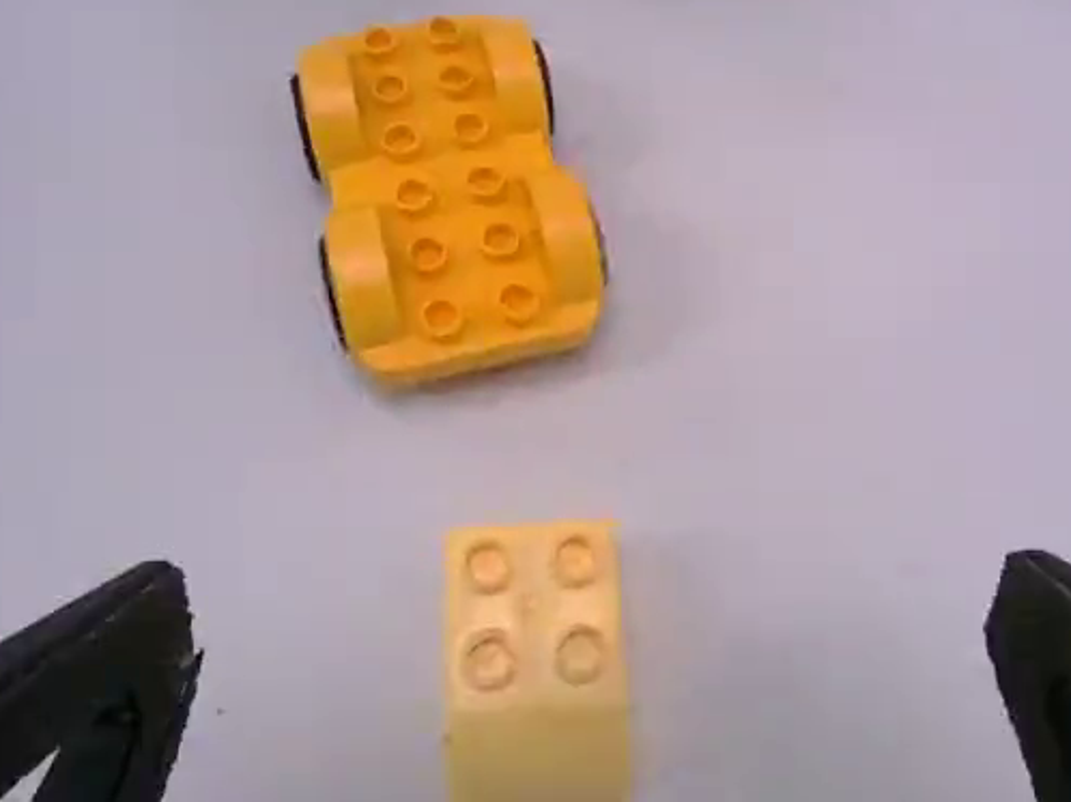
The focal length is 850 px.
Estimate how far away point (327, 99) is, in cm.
18.8
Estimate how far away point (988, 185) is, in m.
0.230
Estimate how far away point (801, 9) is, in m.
0.258
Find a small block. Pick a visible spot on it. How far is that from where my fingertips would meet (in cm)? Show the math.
Where the fingertips would meet: pixel (595, 604), depth: about 9.5 cm
Small block: pixel (540, 652), depth: about 14.5 cm
Ahead = object depth - fingertip depth = 14.5 - 9.5 = 5.0 cm
Right of the fingertips: about -0.9 cm
Down from the fingertips: about 2.7 cm
Distance = sqrt(ahead^2 + right^2 + down^2) = sqrt(5.0^2 + (-0.9)^2 + 2.7^2) = 5.8 cm
